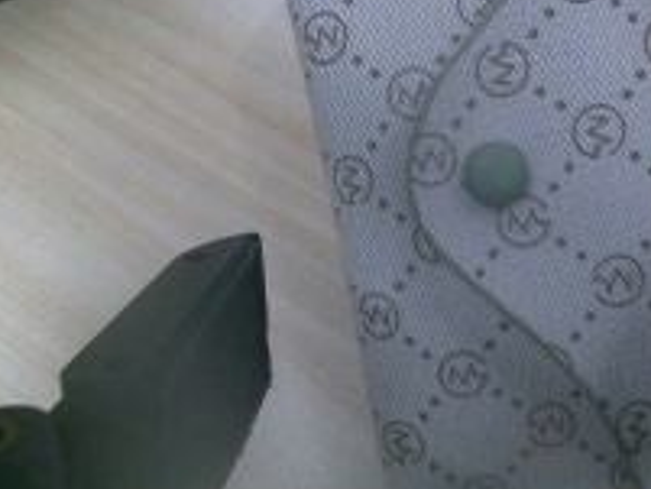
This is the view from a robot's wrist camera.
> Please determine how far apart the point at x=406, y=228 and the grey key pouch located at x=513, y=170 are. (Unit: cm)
2.1
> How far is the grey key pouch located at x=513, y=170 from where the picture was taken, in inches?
4.2
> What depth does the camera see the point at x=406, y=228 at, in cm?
11.9
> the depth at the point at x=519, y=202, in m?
0.108
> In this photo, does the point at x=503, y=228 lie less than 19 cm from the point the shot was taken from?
Yep
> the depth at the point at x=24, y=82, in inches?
6.2
